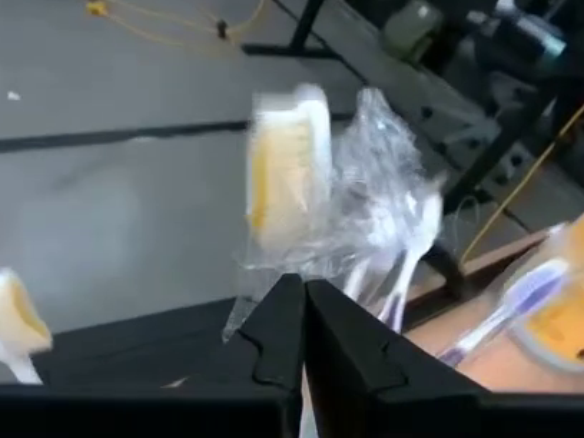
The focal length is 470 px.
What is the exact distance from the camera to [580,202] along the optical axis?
2.99m

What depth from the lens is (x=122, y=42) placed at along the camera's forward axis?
86.24 inches

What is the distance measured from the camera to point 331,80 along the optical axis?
278.9 centimetres

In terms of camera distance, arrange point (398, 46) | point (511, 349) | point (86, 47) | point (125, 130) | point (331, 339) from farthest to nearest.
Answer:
point (398, 46)
point (86, 47)
point (125, 130)
point (511, 349)
point (331, 339)

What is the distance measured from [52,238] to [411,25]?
293.9 cm

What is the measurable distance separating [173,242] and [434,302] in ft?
3.80

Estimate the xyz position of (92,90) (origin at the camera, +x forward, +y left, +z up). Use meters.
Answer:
(1.849, 0.829, 0.531)

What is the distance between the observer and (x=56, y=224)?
53.12 inches

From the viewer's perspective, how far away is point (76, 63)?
6.326 feet

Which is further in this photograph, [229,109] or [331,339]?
[229,109]

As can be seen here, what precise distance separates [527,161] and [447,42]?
1036 mm

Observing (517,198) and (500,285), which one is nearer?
(500,285)

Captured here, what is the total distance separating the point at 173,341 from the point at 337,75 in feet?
8.09

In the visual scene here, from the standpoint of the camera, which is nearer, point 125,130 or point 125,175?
point 125,175

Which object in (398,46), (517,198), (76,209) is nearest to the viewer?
(76,209)

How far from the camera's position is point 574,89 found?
198.7cm

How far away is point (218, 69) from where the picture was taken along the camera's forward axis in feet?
7.75

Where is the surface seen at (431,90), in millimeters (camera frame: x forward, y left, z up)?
(3283, -958, 890)

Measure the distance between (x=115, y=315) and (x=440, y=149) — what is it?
208.4cm

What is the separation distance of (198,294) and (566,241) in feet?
3.63

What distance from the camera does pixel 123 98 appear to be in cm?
189.4

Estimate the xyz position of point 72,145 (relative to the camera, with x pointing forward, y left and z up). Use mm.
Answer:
(1597, 789, 264)

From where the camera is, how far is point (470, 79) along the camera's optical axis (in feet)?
10.58
